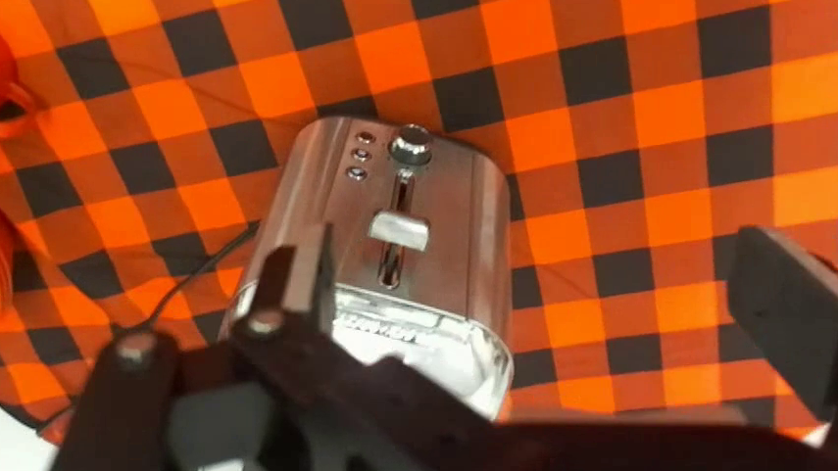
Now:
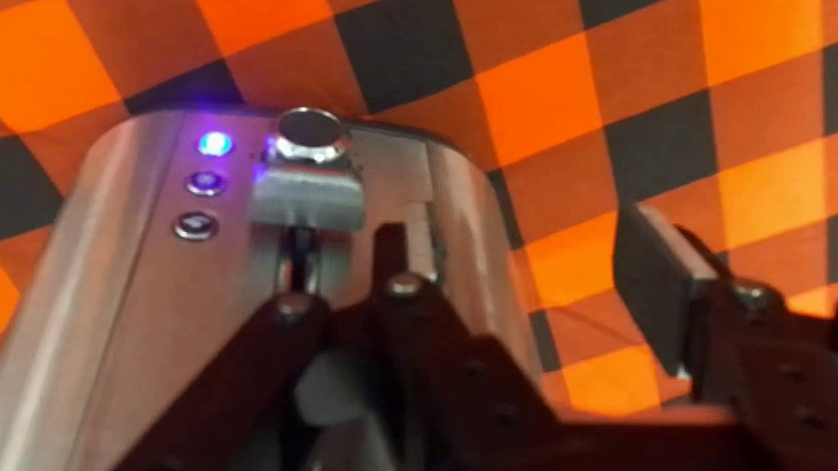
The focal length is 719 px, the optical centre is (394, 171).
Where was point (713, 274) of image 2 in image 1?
on the gripper
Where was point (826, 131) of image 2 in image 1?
[712, 180]
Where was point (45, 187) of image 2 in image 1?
[267, 147]
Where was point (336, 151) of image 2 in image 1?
[425, 149]
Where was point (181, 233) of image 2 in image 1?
[350, 175]
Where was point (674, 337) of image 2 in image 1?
on the gripper
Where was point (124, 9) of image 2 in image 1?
[326, 65]
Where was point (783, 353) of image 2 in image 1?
on the gripper
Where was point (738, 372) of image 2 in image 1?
on the gripper
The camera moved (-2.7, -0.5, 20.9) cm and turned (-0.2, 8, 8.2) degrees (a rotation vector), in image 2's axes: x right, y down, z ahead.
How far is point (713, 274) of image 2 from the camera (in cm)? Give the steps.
Same point in image 1: it moves with the camera, so can't triangulate
Depth ≈ 13.1 cm
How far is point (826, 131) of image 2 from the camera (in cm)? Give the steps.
Same point in image 1: (712, 180)
Lens distortion: small
Without the rotation = (712, 180) rotated by (0.2, -8, -8.2) degrees = (597, 141)
Shift in x = 597 - 826 = -229 px
Pixels from centre = 597 - 394 = 203 px
Depth = (focal length * move right - pixels from centre * move ahead) / shift = (719 * (-2.7) - 203 * 20.9) / (-229) = (-1941.3 - 4242.7) / (-229) = -6184 / (-229) = 27.0 cm
